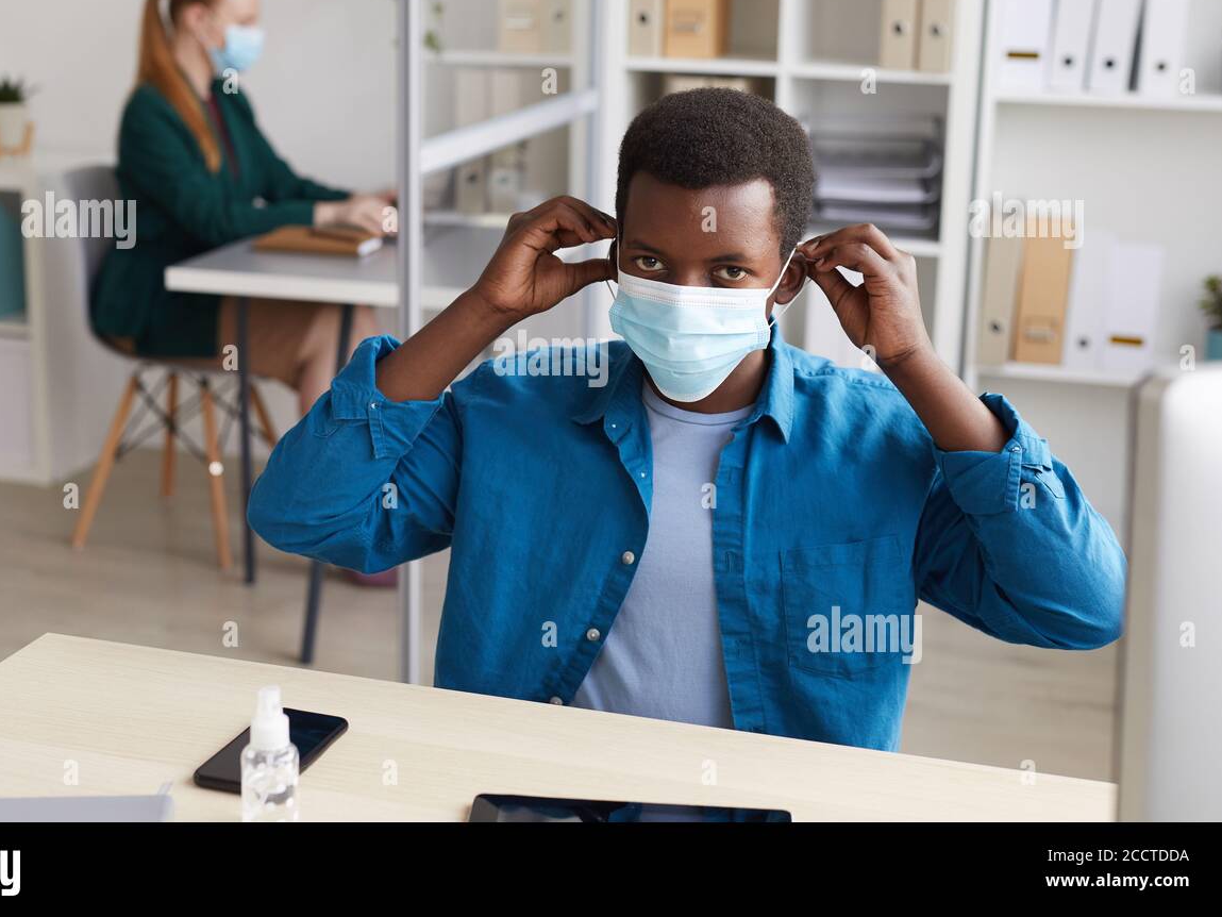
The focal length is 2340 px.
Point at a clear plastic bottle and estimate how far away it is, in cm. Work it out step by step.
Position in the image: (269, 764)
Edge pixels: (269, 820), (270, 686)
Span in the image = sqrt((270 - 269)**2 + (820 - 686)**2) = 134 px
True span ~ 9.6 cm
Depth = focal length * true span / span in the image = 2340 * 9.6 / 134 = 167.6 cm
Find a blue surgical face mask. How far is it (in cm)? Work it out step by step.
Position in the image: (690, 331)
Edge pixels: (614, 331), (771, 329)
Span in the image = sqrt((771 - 614)**2 + (331 - 329)**2) = 157 px
True span ~ 12.9 cm
Depth = focal length * true span / span in the image = 2340 * 12.9 / 157 = 192.3 cm
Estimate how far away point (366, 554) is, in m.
2.025
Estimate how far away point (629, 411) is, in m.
1.973
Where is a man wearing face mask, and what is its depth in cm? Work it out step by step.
Position in the image: (699, 464)
Edge pixels: (319, 401), (1114, 539)
Span in the image = sqrt((1114 - 319)**2 + (539 - 401)**2) = 807 px
True span ~ 67.2 cm
Depth = focal length * true span / span in the image = 2340 * 67.2 / 807 = 194.9 cm
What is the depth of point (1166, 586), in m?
1.337
